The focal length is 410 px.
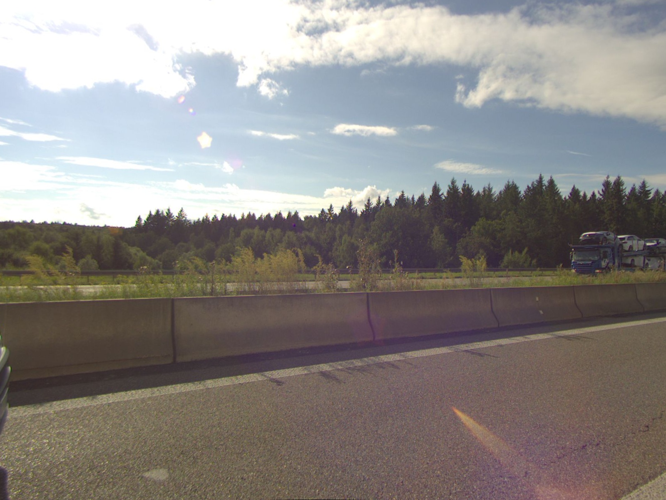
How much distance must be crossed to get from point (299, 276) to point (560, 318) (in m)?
7.00

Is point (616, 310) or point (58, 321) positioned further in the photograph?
point (616, 310)

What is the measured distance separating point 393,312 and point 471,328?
1915 millimetres

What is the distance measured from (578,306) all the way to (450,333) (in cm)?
542

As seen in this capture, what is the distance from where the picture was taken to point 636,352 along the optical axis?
676 centimetres

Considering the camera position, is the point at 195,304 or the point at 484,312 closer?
the point at 195,304

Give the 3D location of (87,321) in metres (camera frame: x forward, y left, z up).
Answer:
(5.22, 3.19, -0.89)

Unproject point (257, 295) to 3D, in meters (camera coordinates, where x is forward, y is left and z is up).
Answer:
(6.55, 1.22, -0.70)

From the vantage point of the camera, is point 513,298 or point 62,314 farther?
point 513,298

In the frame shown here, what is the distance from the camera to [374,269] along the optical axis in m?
8.72

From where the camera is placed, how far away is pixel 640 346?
704cm

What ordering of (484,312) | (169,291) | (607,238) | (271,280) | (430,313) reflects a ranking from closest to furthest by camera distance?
(169,291) → (271,280) → (430,313) → (484,312) → (607,238)

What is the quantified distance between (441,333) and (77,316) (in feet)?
20.4

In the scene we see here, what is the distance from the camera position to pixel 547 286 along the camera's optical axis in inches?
429

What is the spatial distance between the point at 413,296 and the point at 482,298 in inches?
81.7

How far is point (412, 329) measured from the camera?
26.4 ft

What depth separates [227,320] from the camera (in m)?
6.22

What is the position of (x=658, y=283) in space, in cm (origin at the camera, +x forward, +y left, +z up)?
(1440, -1118, -110)

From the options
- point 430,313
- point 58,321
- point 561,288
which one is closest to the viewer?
point 58,321

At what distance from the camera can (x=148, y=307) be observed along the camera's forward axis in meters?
5.70

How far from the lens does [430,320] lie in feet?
27.5

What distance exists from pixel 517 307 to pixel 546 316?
3.55 feet

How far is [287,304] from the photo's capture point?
682 cm
